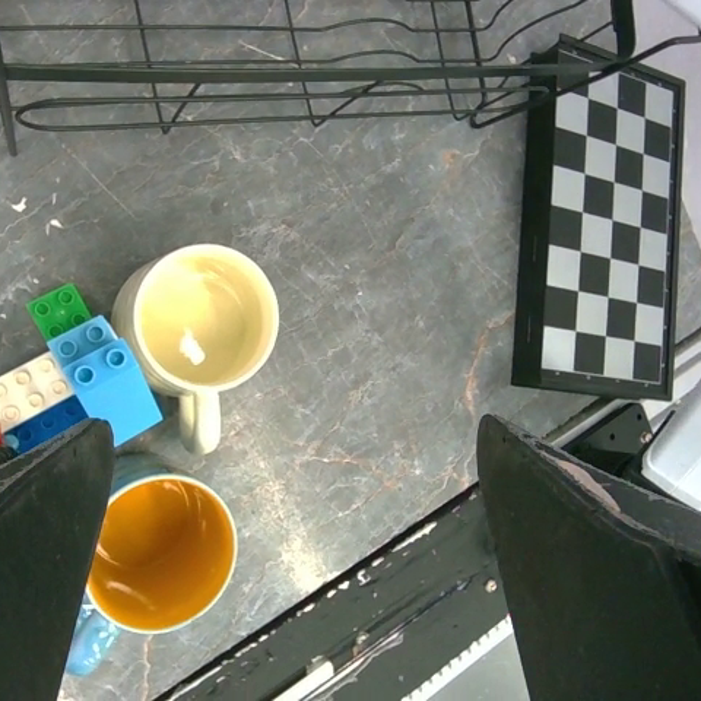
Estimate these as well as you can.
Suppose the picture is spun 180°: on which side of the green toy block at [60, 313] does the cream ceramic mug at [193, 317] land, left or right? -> Left.
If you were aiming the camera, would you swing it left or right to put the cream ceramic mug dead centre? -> Left.
